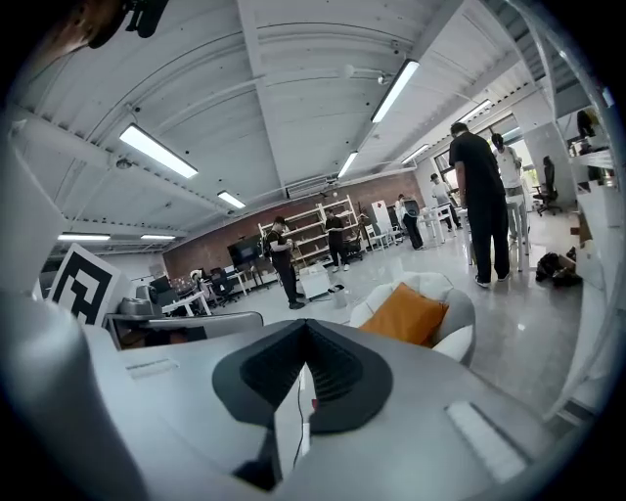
Measured from the camera, the surface at (361, 140) sits behind the orange pillow at (411, 312) by 2.00 m.
The surface at (201, 192) is farther from the camera than the surface at (287, 269) by 0.37 m.
Between the surface at (260, 118) and the surface at (240, 169), the lens is nearest to the surface at (260, 118).
The depth of the surface at (292, 156) is 2.86 m.
The surface at (373, 115) sits 1.72 m from the camera.
In the real scene, the surface at (373, 115) and the orange pillow at (411, 312) are separated by 2.63 m, point to point.
The 3D distance between the surface at (260, 118) and the surface at (240, 169) comes to 1.30 m.
Straight-line distance, the surface at (287, 269) to the surface at (361, 140): 3.10 m.
